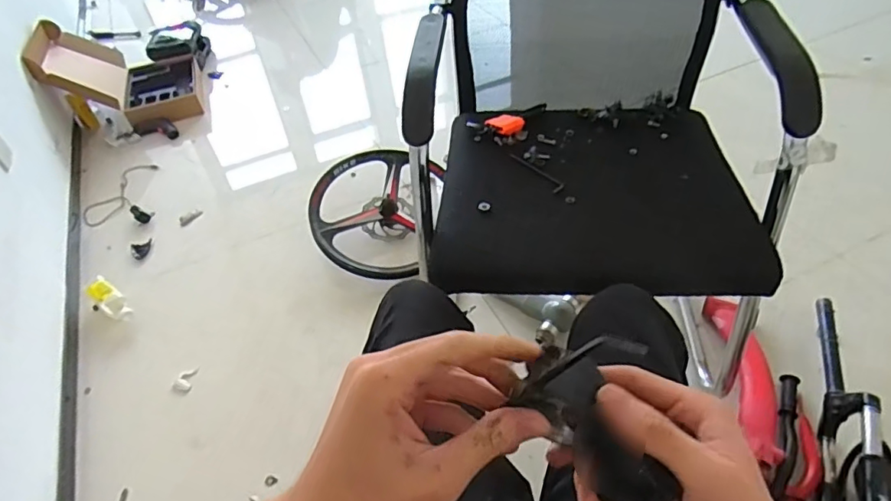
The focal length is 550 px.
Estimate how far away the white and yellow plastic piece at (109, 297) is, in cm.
135.9
